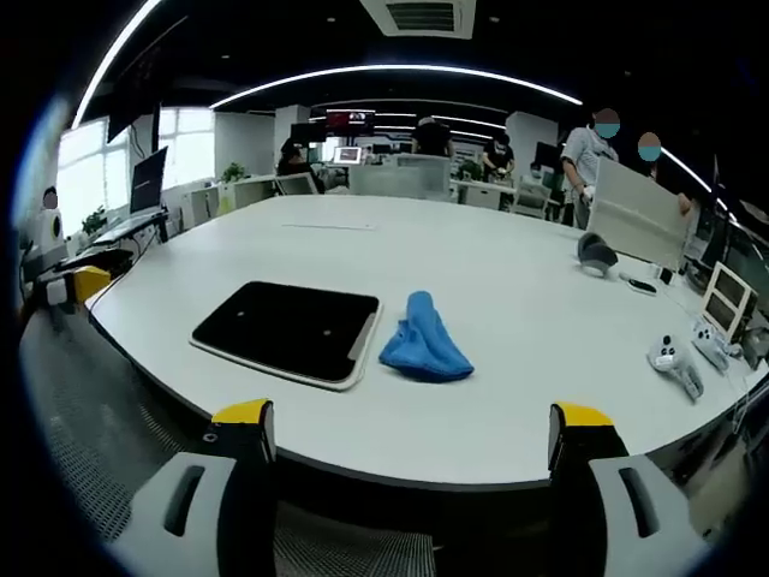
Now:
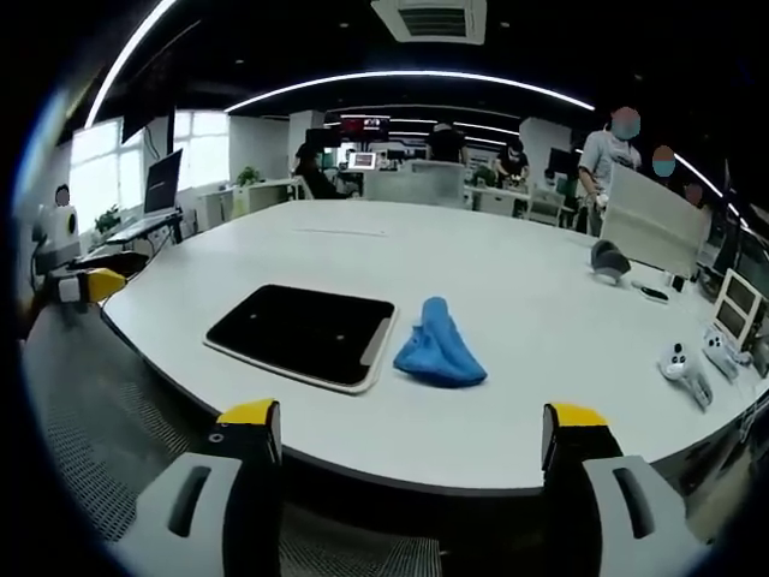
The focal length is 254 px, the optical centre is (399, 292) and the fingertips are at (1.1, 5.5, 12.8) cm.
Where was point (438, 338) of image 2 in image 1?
[424, 332]
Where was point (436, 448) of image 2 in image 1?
[426, 445]
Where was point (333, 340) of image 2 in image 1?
[320, 336]
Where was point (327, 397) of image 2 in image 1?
[314, 394]
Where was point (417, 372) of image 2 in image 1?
[403, 367]
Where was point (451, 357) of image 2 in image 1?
[436, 352]
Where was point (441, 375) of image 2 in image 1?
[427, 370]
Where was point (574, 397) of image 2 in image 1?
[569, 392]
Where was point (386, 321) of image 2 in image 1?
[372, 316]
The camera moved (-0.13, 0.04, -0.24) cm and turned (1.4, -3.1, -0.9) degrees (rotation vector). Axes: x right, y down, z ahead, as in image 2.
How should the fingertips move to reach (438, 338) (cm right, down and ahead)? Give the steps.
Same point in image 1: (424, 332)
Lens distortion: small
With the camera's turn undone = (424, 332) rotated by (-1.4, 3.1, 0.9) degrees = (437, 339)
Disparity in x = 437 - 438 = -1 px, too small to triangulate
Depth by eye ≈ 25.8 cm
Right of the camera ≈ 4.1 cm
Down from the camera ≈ 4.8 cm
From the fingertips = (right, down, depth) - fingertips = (4.1, 4.8, 25.8) - (1.1, 5.5, 12.8) = (3.0, -0.7, 13.0) cm
If I closed now, would that point be between the fingertips? no
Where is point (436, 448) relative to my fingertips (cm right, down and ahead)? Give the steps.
Same point in image 1: (426, 445)
Lens distortion: too large to triangulate
Depth by eye ≈ 17.1 cm
Right of the camera ≈ 3.0 cm
Down from the camera ≈ 12.4 cm
From the fingertips = (right, down, depth) - fingertips = (3.0, 12.4, 17.1) - (1.1, 5.5, 12.8) = (1.9, 6.9, 4.3) cm
If I closed now, would that point be between the fingertips? no
